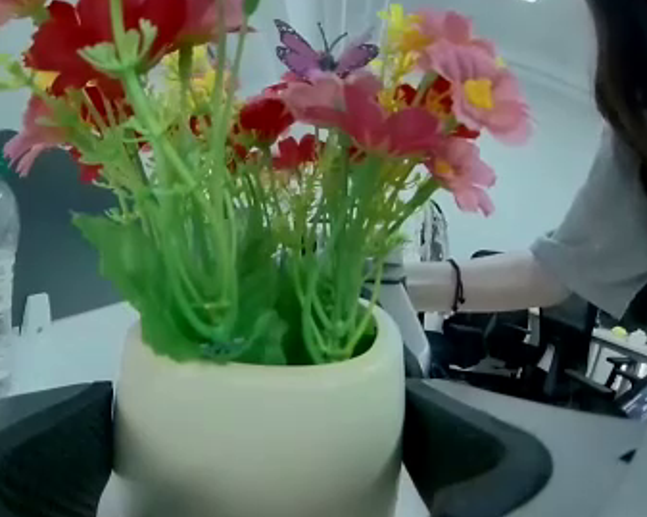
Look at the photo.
(1) closer to camera: the cream pot at (256, 450) or pixel (509, 379)? Return JSON.
Solution: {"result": "cream pot at (256, 450)"}
(2) closer to camera: pixel (244, 385) or pixel (321, 258)? Return JSON.
Solution: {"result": "pixel (244, 385)"}
(3) Estimate the camera's range to pixel (279, 454). Report lengths in centimetres. Return JSON.
Solution: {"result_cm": 5.6}
(4) Please tell me the depth of pixel (244, 481) as seen from the camera. Report lengths in centimetres. Return JSON.
Solution: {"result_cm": 5.5}
(5) How much distance separates the camera from pixel (141, 400), in centimetres? Return JSON.
Solution: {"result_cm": 5.7}
(6) i need the depth for pixel (171, 502)
Report lengths in centimetres. Return JSON.
Solution: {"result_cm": 5.4}
(7) How distant is pixel (141, 400) from the cream pot at (256, 450), in centimetres? Return JSON.
Solution: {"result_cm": 3.0}
(8) How far is it from pixel (244, 481) over to pixel (244, 385), in centimetres? Return JSON.
Solution: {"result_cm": 2.4}
